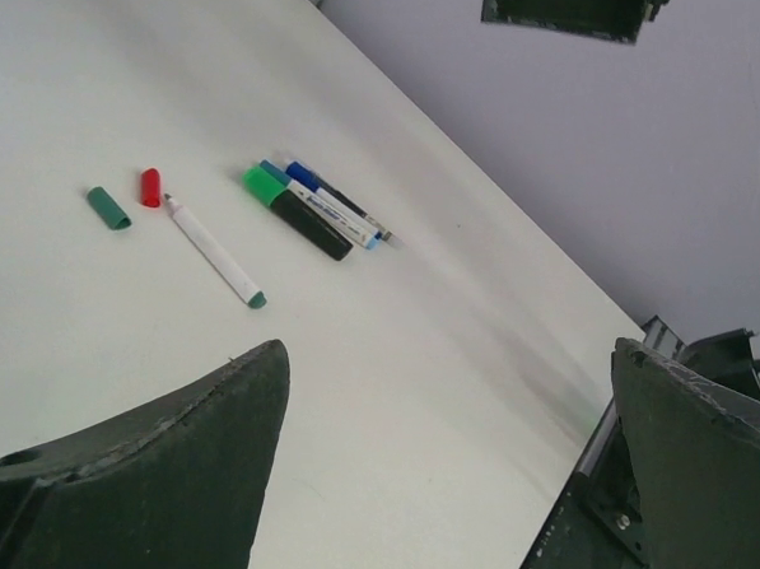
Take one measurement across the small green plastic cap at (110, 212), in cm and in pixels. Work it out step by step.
True span: about 3.4 cm
Edge pixels: (91, 190), (124, 228)
Span in the image = sqrt((124 - 91)^2 + (228 - 190)^2) = 50 px
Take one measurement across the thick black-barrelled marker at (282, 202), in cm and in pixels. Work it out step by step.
True span: about 10.4 cm
Edge pixels: (247, 173), (346, 255)
Span in the image = sqrt((346 - 247)^2 + (255 - 173)^2) = 129 px
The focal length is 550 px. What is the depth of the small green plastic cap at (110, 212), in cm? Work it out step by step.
Depth = focal length * true span / span in the image = 550 * 3.4 / 50 = 37.4 cm
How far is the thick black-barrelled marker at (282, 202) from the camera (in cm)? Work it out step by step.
Depth = focal length * true span / span in the image = 550 * 10.4 / 129 = 44.3 cm
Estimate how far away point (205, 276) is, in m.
0.37
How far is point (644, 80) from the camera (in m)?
0.69
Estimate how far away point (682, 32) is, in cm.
65.3
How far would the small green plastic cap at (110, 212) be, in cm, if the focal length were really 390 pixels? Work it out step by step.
Depth = focal length * true span / span in the image = 390 * 3.4 / 50 = 26.5 cm
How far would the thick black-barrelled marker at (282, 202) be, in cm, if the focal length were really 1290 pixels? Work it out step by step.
Depth = focal length * true span / span in the image = 1290 * 10.4 / 129 = 104.0 cm
